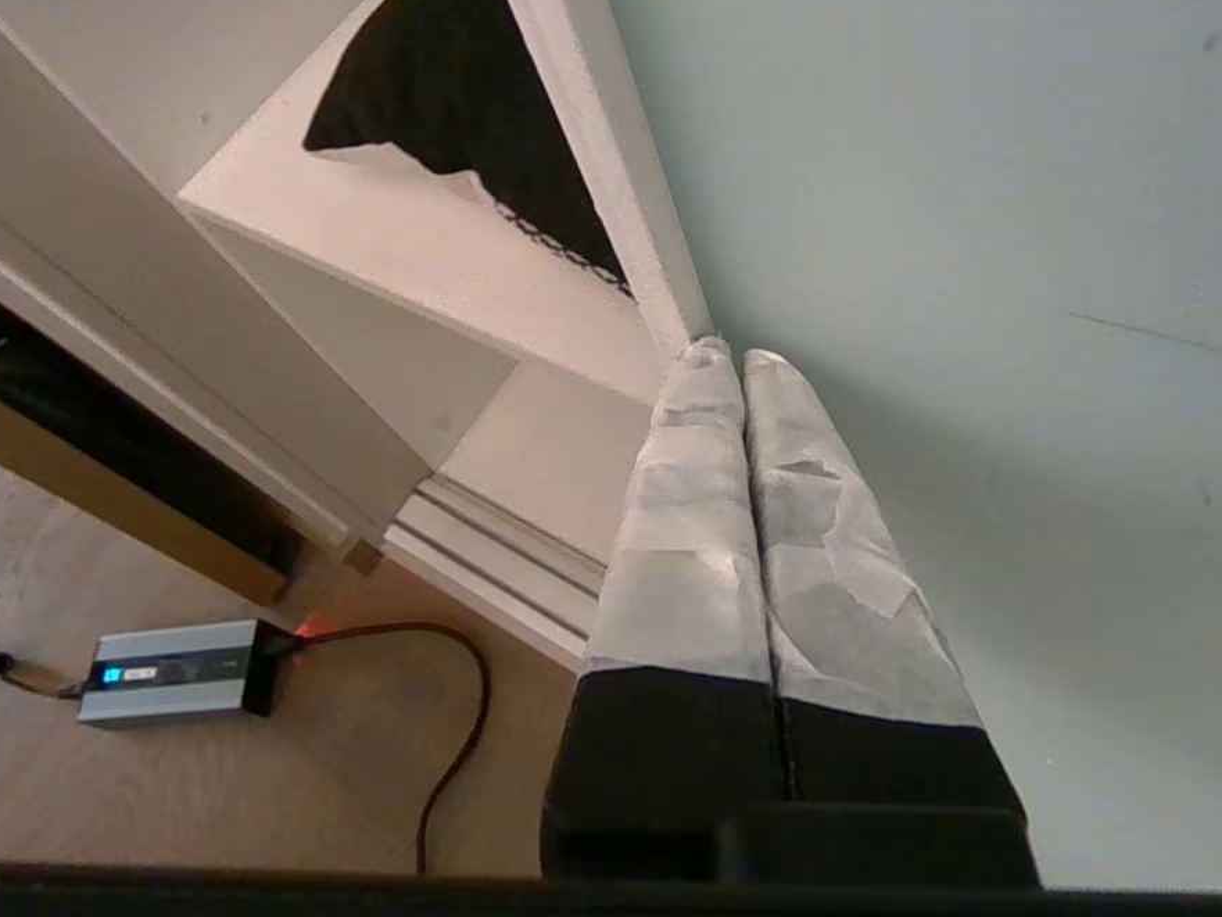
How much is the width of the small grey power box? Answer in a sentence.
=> The physical width of the small grey power box comes out to 10.5 cm.
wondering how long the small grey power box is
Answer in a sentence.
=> The true length of the small grey power box, not its pixel size, is 23.3 cm.
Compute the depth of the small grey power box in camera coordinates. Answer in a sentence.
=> The z-distance from the camera to the small grey power box is 101.5 cm.
